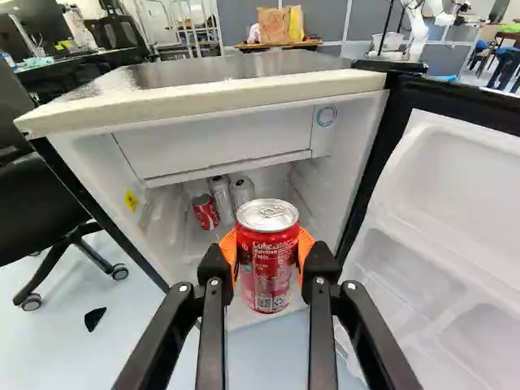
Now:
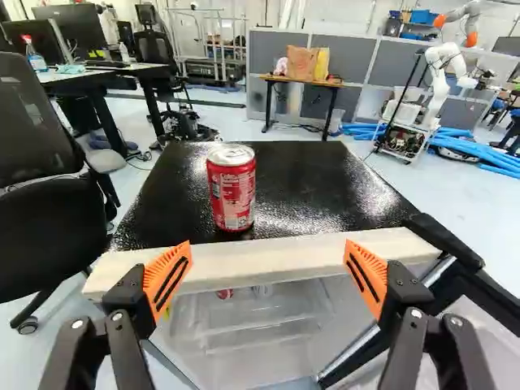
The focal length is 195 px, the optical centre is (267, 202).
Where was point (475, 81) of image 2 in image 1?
[453, 17]
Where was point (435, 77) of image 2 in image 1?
[412, 18]
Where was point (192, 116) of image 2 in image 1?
hidden
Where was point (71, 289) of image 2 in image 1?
[70, 266]
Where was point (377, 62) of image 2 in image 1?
[352, 15]
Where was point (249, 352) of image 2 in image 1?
hidden
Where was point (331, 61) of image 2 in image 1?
[306, 21]
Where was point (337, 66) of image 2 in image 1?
[312, 25]
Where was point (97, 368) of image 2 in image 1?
on the gripper
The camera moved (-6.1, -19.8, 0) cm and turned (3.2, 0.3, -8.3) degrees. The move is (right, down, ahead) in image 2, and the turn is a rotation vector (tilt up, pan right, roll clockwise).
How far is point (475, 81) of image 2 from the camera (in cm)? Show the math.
In image 1: (453, 17)
Lens distortion: too large to triangulate
Depth by eye ~ 183.4 cm
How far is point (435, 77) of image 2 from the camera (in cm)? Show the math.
In image 1: (412, 18)
Lens distortion: too large to triangulate
Depth by eye ~ 197.7 cm
